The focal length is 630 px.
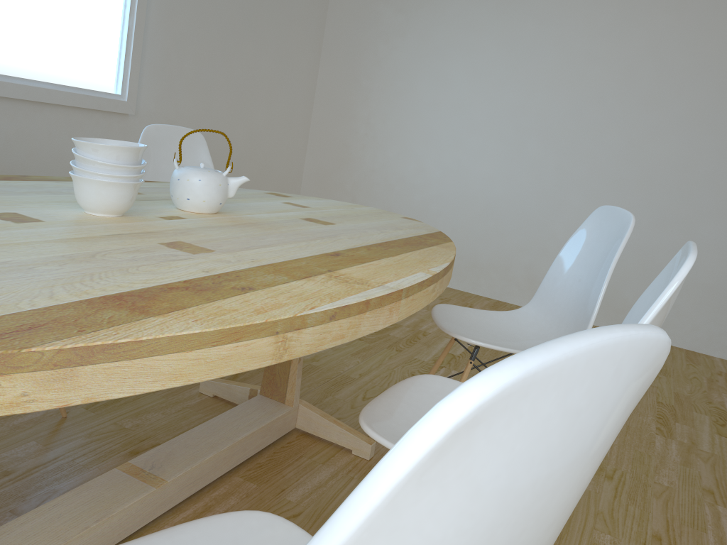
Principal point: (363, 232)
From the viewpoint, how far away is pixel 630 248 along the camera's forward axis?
13.4 feet

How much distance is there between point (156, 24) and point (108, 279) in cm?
291

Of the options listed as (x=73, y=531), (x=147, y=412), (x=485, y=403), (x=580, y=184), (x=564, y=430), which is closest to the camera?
(x=485, y=403)

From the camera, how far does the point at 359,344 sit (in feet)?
9.97

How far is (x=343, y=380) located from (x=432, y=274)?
1378mm

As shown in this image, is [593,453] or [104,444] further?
[104,444]

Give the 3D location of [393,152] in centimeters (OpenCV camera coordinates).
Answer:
(23, -61, 477)

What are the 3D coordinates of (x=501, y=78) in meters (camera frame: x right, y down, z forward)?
(0.96, -1.08, 4.39)

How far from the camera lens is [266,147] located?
4.59 metres

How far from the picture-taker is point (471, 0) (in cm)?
445

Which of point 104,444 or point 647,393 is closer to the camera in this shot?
point 104,444

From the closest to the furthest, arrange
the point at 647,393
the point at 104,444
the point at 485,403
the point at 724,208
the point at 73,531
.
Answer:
the point at 485,403 → the point at 73,531 → the point at 104,444 → the point at 647,393 → the point at 724,208

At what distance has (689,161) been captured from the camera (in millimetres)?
3921

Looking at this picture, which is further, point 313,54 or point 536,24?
point 313,54

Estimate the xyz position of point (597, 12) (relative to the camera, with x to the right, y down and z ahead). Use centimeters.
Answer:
(152, -144, 409)

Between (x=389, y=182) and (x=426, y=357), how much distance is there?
6.70 ft

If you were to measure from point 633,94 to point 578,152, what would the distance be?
0.49 m

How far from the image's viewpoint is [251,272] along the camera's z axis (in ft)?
3.50

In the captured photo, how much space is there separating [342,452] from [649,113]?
3118mm

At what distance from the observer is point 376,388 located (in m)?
2.54

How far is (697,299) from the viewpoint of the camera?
155 inches

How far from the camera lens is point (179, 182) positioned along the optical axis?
61.0 inches

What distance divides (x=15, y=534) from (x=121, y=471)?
0.95ft
